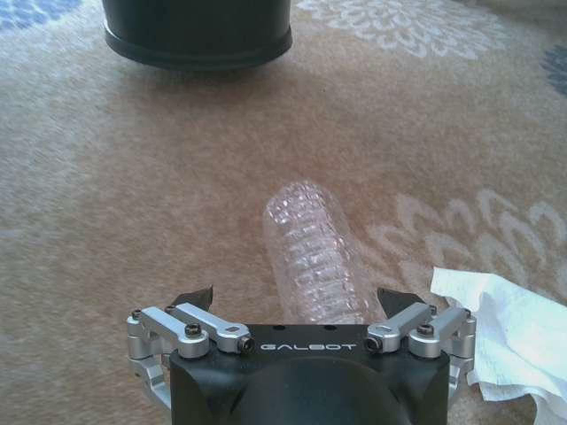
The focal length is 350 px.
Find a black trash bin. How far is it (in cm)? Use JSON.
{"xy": [197, 36], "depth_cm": 35.1}
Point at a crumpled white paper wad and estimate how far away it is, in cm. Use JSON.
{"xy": [508, 334], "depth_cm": 23.8}
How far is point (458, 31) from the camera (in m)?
0.637
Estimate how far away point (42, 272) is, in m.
0.242
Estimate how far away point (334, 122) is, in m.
0.405
